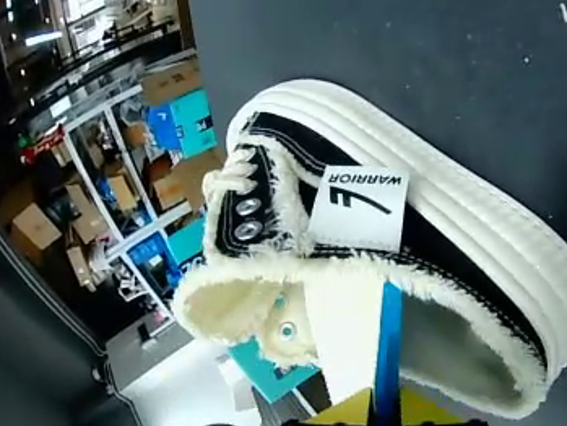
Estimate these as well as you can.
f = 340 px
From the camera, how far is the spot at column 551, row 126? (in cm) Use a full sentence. The camera is separated from the spot at column 551, row 126 by 8.5 cm.
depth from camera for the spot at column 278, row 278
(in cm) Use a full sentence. The range from the camera to the spot at column 278, row 278 is 12.2 cm.
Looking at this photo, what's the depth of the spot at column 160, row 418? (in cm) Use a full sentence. From the lens, the spot at column 160, row 418 is about 309.6 cm away.
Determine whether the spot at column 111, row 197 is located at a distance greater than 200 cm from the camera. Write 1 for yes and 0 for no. 1
